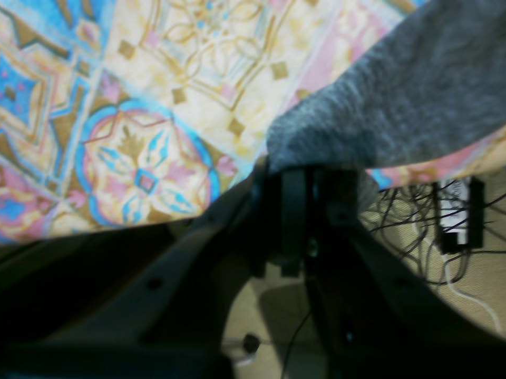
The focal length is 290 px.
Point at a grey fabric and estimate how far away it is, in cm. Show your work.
Pixel: (478, 58)
Opposite edges: (406, 18), (476, 140)
Size in the image = √((476 - 406)² + (140 - 18)²) = 141 px
Actual size ≈ 5.6 cm
Depth = focal length · actual size / size in the image = 290 · 5.6 / 141 = 11.5 cm
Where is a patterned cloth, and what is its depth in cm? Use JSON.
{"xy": [115, 96], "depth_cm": 15.0}
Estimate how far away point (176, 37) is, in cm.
13.5
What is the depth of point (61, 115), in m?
0.158
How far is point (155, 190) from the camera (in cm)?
16.3
